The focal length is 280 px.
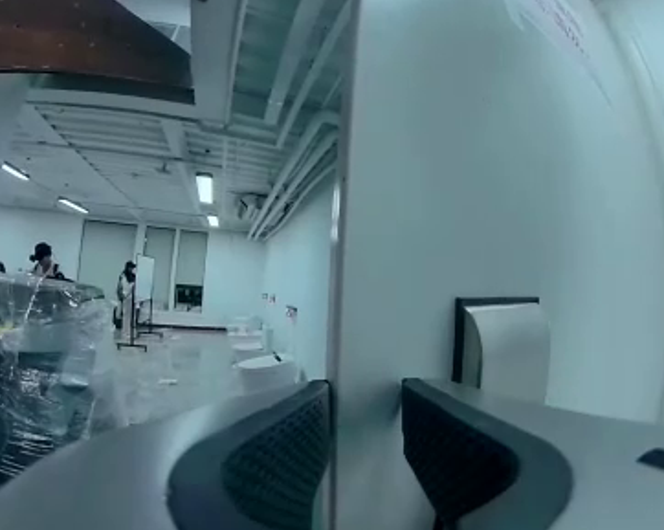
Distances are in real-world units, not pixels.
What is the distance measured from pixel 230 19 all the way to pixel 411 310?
62.66 inches

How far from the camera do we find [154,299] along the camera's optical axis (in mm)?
4243

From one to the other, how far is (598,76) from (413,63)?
1.437ft

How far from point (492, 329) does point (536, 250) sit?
71mm

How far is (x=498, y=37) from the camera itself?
14.9 cm

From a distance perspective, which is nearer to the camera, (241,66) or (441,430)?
(441,430)

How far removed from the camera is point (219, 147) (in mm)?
2629

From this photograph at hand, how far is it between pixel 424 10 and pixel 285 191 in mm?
3162

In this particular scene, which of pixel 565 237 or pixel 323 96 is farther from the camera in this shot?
pixel 323 96

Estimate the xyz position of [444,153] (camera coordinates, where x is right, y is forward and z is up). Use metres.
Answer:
(0.054, 0.120, 0.054)

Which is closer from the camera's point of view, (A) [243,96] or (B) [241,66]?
(B) [241,66]

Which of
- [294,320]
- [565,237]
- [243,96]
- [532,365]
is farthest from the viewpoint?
[294,320]

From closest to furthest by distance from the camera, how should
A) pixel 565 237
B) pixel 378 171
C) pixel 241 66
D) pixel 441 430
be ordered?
pixel 441 430, pixel 378 171, pixel 565 237, pixel 241 66

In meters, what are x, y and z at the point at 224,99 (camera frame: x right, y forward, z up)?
(-0.755, 1.668, 1.106)

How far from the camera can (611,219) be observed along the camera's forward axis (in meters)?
0.200

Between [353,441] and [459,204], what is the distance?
0.114 m

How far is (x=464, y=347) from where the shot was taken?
115 millimetres

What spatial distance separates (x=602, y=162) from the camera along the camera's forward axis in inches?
7.95

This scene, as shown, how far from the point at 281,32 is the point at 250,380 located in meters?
2.983

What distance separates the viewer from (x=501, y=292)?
5.10 inches

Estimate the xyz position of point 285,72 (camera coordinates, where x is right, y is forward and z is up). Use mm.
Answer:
(-310, 1460, 1156)

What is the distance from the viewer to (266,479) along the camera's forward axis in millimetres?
73

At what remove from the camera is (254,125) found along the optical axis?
205.1 centimetres
